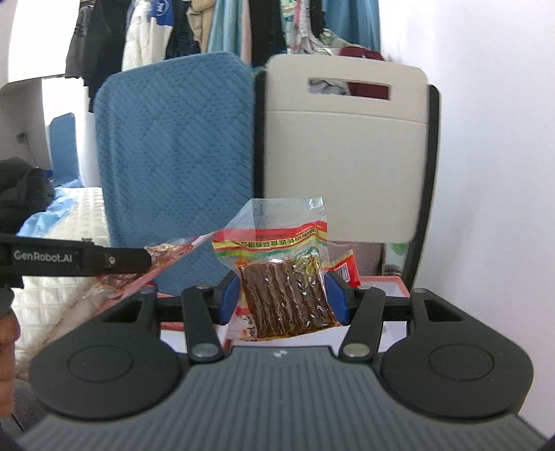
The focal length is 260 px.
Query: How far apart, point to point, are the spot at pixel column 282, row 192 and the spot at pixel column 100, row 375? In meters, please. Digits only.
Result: 0.437
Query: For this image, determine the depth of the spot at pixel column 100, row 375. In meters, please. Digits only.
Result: 0.039
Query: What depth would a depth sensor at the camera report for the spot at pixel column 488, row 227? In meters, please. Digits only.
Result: 0.453
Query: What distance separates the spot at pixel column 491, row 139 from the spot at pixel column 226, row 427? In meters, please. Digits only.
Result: 0.665
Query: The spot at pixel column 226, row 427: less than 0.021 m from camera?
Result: no
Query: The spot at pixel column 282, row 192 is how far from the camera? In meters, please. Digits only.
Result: 0.467
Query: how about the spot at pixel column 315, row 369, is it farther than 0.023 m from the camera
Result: yes
